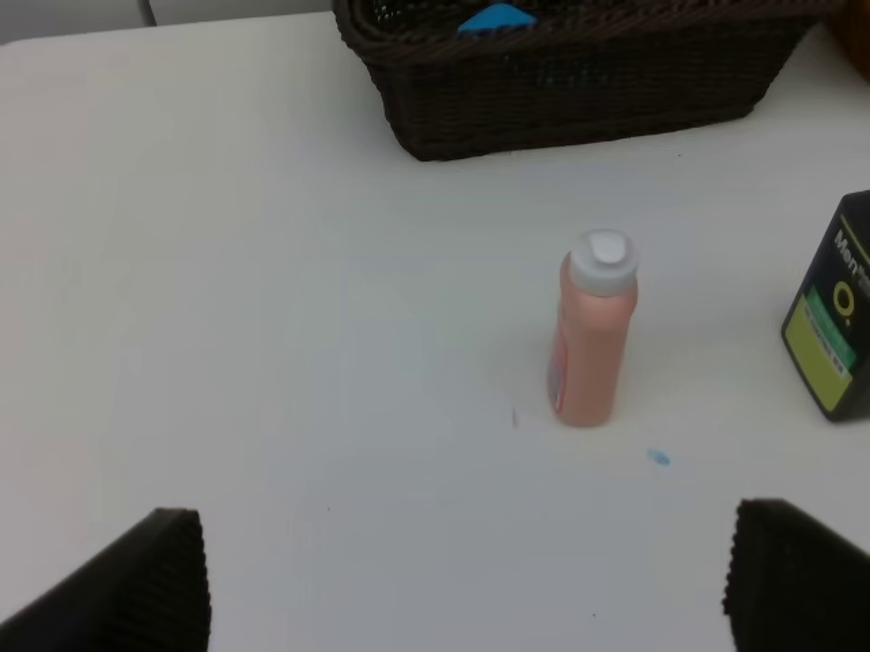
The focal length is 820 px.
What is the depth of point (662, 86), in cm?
53.4
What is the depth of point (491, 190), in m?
0.544
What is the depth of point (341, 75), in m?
0.633
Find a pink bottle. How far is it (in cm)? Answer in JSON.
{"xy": [600, 270], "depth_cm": 34.2}
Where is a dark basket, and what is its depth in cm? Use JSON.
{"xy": [602, 68], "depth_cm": 51.3}
